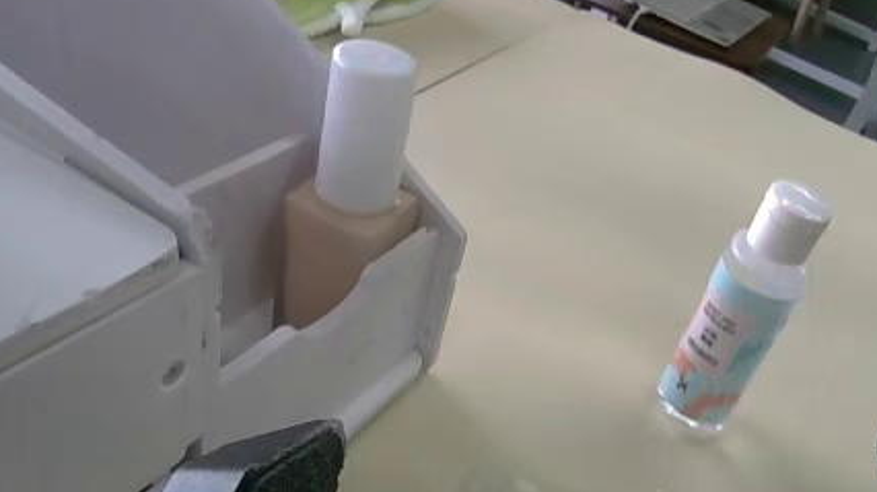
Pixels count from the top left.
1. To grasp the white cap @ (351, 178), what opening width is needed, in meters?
0.023 meters
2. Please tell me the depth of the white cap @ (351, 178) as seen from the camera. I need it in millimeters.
238 millimeters
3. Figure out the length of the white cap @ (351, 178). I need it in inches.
1.9 inches
